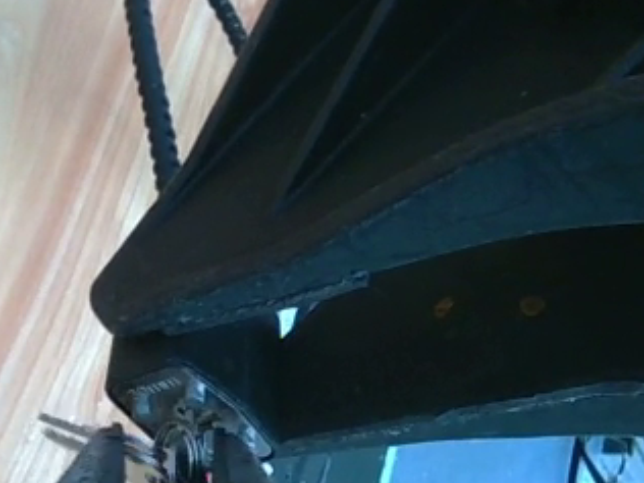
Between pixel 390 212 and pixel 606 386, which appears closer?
pixel 390 212

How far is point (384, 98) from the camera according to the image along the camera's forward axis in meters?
0.13

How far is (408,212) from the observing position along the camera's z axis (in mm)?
112

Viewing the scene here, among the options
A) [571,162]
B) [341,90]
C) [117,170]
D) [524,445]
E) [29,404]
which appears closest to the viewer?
[571,162]

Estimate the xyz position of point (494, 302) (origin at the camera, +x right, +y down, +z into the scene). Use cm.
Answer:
(2.8, 1.1, 15.5)

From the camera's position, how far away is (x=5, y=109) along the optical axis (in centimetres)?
26.5

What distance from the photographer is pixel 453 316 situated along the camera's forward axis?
15.7 centimetres

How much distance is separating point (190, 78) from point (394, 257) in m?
0.24

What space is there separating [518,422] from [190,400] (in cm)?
5.3

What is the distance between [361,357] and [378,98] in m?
0.05

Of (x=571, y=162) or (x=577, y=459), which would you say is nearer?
(x=571, y=162)

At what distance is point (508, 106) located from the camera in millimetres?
118

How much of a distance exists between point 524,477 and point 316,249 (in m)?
0.57

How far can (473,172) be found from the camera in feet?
0.34

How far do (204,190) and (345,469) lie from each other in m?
0.31

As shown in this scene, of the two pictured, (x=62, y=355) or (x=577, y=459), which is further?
(x=577, y=459)

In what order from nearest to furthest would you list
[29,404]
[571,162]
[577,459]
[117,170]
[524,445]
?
[571,162]
[29,404]
[117,170]
[524,445]
[577,459]

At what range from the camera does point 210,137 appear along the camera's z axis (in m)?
0.14

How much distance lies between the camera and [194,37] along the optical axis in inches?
13.70

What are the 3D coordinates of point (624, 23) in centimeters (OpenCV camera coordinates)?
(3.4, -2.5, 11.2)

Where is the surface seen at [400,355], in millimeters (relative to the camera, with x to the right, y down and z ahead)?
(13, 20, 156)

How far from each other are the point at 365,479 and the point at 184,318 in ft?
1.09

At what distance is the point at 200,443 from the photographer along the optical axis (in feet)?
0.47
